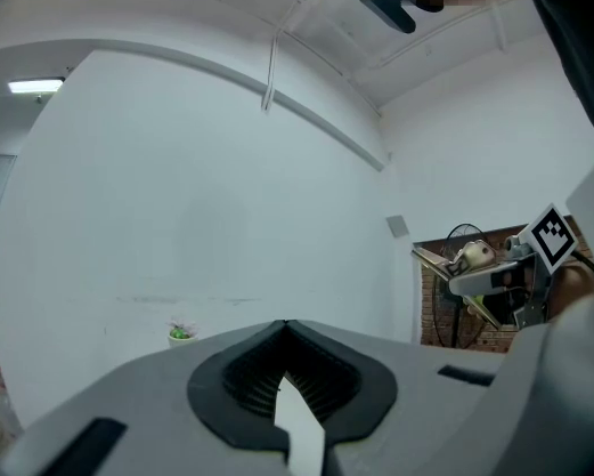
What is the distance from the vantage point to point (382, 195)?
1.489 m

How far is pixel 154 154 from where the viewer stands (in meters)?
0.466

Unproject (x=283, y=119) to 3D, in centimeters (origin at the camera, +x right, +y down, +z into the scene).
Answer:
(-6.8, -68.9, 87.8)

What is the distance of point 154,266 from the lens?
441 millimetres

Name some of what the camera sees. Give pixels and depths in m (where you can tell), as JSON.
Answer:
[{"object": "clip", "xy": [474, 256]}, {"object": "potted plant", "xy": [182, 335], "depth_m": 0.330}]

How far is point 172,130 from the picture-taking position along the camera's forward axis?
20.09 inches

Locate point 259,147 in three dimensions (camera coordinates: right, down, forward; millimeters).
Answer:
(-174, -431, 750)

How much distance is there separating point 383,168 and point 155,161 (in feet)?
5.807

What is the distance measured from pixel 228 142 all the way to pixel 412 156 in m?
1.710

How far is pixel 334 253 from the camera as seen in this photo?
95.3cm

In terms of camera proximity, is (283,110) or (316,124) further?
(316,124)

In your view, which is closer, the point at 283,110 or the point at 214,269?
the point at 214,269

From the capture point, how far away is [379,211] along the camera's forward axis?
4.539 ft

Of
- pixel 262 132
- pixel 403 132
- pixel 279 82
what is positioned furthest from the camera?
pixel 403 132

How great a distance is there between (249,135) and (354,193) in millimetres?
793

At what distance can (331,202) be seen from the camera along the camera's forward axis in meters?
1.003

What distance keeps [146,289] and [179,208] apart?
0.965 ft

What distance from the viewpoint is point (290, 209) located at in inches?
31.80
